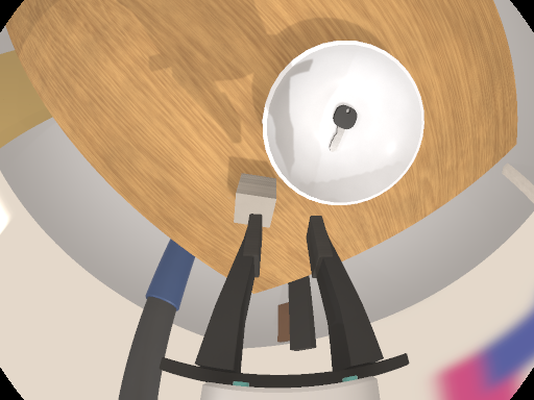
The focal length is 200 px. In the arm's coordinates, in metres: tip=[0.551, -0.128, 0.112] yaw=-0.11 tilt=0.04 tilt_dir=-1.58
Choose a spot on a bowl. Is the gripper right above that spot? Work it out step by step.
Bowl: at (360, 146)
Where the gripper would land: (281, 173)
Offset right in the picture ≈ 0.073 m
Offset up in the picture ≈ 0.035 m
Picture right, in the arm's axes = (cos(yaw), sin(yaw)) = (cos(-0.11), sin(-0.11)) = (0.994, -0.110)
Picture up, in the arm's axes = (-sin(yaw), cos(yaw)) = (0.110, 0.994)
Move = offset right · picture right + offset up · picture up = 0.073 · (0.994, -0.110) + 0.035 · (0.110, 0.994) = (0.076, 0.027) m
Target = tip + move = (0.551, -0.128) + (0.076, 0.027) = (0.627, -0.101) m
Length of the move = √(0.076² + 0.027²) = 0.081 m
Lined up (within 0.02 m)? 0.081 ≥ 0.02, so no
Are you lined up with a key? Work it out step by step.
Key: at (342, 124)
Where the gripper would land: (281, 173)
Offset right in the picture ≈ 0.049 m
Offset up in the picture ≈ 0.055 m
Picture right, in the arm's axes = (cos(yaw), sin(yaw)) = (cos(-0.11), sin(-0.11)) = (0.994, -0.110)
Picture up, in the arm's axes = (-sin(yaw), cos(yaw)) = (0.110, 0.994)
Move = offset right · picture right + offset up · picture up = 0.049 · (0.994, -0.110) + 0.055 · (0.110, 0.994) = (0.055, 0.049) m
Target = tip + move = (0.551, -0.128) + (0.055, 0.049) = (0.606, -0.079) m
Length of the move = √(0.055² + 0.049²) = 0.074 m
Lined up (within 0.02 m)? 0.074 ≥ 0.02, so no
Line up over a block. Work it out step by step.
Block: at (255, 198)
Where the gripper would land: (281, 173)
Offset right in the picture ≈ -0.024 m
Offset up in the picture ≈ -0.006 m
Picture right, in the arm's axes = (cos(yaw), sin(yaw)) = (cos(-0.11), sin(-0.11)) = (0.994, -0.110)
Picture up, in the arm's axes = (-sin(yaw), cos(yaw)) = (0.110, 0.994)
Move = offset right · picture right + offset up · picture up = -0.024 · (0.994, -0.110) + (-0.006) · (0.110, 0.994) = (-0.025, -0.003) m
Target = tip + move = (0.551, -0.128) + (-0.025, -0.003) = (0.526, -0.131) m
Length of the move = √((-0.025)² + (-0.003)²) = 0.025 m
Already lined up (within 0.02 m)? 0.025 ≥ 0.02, so no
